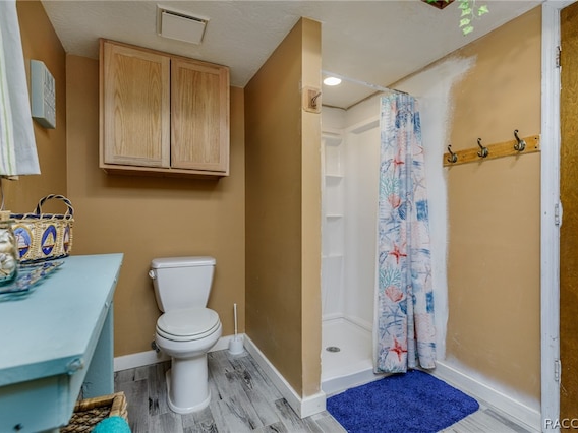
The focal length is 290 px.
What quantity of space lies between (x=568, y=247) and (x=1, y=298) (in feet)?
6.73

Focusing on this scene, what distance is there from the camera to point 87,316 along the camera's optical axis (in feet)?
1.72

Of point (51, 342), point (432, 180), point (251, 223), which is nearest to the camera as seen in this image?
point (51, 342)

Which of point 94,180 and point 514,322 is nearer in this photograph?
point 514,322

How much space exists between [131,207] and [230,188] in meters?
0.75

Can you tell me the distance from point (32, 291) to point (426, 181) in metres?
2.12

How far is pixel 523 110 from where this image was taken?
151 centimetres

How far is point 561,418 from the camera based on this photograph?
53.5 inches

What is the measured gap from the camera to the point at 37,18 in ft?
4.82

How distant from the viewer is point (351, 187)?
2.98 metres

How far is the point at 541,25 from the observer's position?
1.43 metres

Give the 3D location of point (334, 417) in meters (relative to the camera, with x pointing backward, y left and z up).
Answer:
(-1.59, -0.25, -1.09)

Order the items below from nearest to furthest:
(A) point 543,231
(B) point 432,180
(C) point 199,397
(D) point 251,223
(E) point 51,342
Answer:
(E) point 51,342, (A) point 543,231, (C) point 199,397, (B) point 432,180, (D) point 251,223

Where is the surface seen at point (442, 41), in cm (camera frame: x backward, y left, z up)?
(-178, -95, 108)

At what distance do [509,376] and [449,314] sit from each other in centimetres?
43

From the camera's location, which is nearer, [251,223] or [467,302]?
[467,302]

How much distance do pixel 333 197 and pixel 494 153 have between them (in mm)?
1599

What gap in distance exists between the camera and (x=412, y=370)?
2.02 metres

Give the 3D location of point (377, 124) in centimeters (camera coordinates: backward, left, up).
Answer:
(-260, -79, 82)

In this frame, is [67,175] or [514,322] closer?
[514,322]

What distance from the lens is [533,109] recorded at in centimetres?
147

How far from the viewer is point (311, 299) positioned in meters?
1.65

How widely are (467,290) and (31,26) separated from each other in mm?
2679
